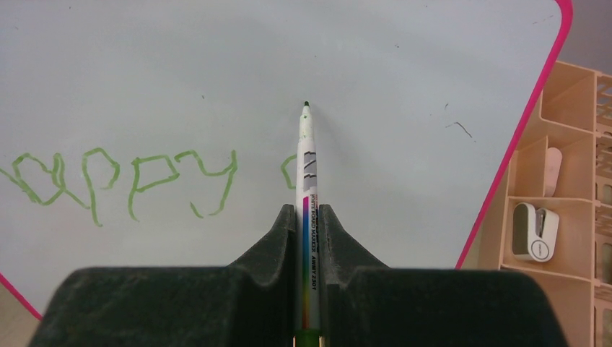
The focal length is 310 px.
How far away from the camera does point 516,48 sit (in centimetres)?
18.5

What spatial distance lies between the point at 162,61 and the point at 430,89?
16.0cm

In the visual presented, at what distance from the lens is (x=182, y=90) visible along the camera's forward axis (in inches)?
7.27

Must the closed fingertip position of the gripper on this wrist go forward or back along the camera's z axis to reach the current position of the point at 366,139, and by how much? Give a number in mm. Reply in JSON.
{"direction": "forward", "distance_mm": 64}

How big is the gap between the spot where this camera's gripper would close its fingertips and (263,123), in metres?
0.078

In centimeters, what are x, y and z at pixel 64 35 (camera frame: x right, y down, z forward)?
(-13.0, -7.5, 16.3)

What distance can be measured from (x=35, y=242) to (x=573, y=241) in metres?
0.503

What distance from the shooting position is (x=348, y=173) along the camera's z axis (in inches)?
9.06

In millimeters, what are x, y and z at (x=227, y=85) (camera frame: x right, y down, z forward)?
(-50, -55, 185)

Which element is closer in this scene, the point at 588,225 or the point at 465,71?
the point at 465,71

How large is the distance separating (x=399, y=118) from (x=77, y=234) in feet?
0.855

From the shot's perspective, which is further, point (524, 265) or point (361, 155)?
point (524, 265)

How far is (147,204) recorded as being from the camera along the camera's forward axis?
0.234 m

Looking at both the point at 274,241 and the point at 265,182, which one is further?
the point at 265,182

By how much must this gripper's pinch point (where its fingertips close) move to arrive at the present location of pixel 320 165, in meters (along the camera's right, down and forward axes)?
(0.007, -0.025, 0.074)

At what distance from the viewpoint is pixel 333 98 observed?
0.638 feet

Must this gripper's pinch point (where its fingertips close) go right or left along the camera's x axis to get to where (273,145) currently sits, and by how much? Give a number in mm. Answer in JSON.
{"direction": "left", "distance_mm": 25}

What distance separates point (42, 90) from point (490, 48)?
10.31 inches

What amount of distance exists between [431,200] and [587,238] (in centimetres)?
19.6

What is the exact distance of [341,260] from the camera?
0.083 metres

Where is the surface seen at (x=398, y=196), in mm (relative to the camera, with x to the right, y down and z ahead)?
(68, 14, 247)

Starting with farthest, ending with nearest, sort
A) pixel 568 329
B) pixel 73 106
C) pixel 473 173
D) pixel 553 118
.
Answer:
pixel 553 118, pixel 568 329, pixel 473 173, pixel 73 106

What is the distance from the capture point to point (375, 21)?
0.170 metres

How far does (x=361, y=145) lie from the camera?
0.217 m

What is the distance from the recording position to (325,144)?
0.214m

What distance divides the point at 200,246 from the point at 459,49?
23.8 cm

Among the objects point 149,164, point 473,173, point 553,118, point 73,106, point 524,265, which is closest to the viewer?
point 73,106
